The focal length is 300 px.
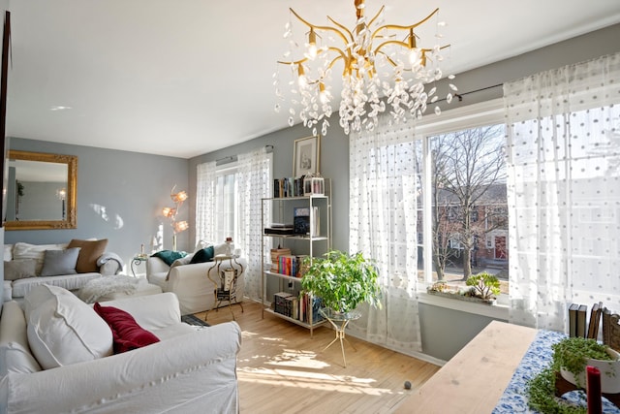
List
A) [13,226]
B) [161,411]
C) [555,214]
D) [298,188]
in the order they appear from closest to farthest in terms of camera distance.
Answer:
1. [161,411]
2. [555,214]
3. [298,188]
4. [13,226]

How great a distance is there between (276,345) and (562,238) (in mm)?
2596

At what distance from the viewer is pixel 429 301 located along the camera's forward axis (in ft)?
8.98

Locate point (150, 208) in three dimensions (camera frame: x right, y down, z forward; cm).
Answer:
(-312, 4, 589)

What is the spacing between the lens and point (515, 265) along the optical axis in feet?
7.38

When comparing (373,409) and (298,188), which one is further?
(298,188)

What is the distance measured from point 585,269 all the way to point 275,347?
2.60m

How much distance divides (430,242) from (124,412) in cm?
256

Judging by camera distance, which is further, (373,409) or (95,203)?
(95,203)

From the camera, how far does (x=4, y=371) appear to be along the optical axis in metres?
1.17

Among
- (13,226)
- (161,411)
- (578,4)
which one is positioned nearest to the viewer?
(161,411)

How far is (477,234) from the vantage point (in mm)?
2627

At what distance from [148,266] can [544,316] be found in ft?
15.6

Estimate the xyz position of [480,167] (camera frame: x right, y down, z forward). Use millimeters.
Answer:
(1490, -348, 2643)

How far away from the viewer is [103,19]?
1906 mm

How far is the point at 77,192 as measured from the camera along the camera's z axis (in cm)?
512

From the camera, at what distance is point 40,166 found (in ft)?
15.7

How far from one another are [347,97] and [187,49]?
1411 millimetres

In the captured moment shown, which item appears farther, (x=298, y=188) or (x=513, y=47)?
(x=298, y=188)

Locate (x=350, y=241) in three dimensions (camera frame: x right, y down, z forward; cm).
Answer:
(44, 38, 332)

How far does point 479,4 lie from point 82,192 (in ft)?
19.8

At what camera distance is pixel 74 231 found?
508cm

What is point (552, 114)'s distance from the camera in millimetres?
2090
